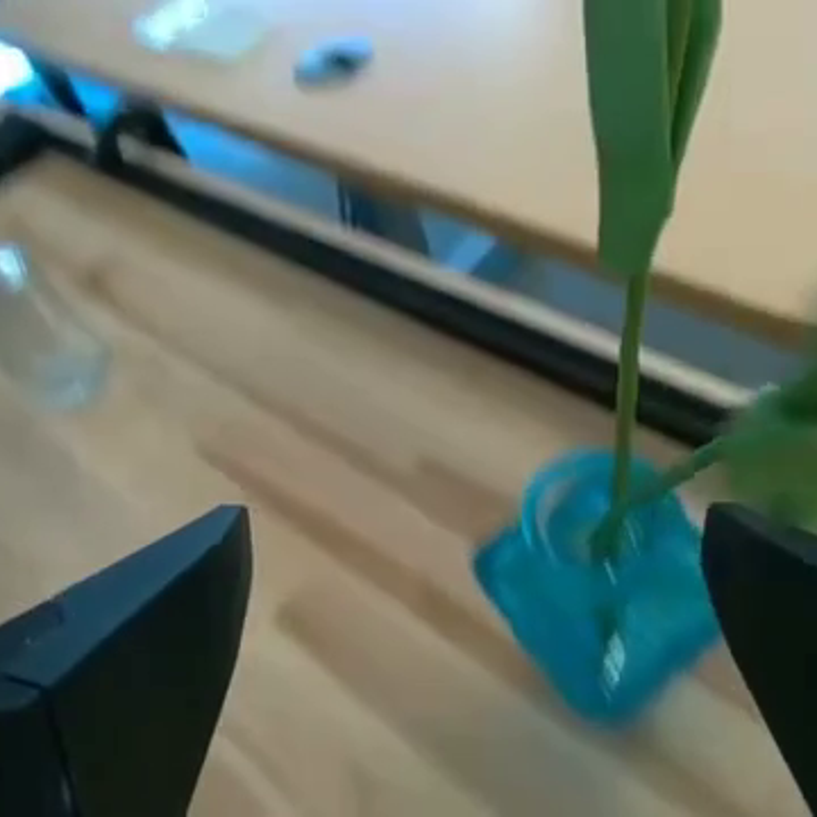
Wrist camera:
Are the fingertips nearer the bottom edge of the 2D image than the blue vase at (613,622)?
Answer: No.
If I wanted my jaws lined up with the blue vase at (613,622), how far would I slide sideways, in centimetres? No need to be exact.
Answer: From here, 5 cm right.
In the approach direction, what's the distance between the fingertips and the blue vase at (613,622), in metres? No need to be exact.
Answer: That'd be 0.09 m.
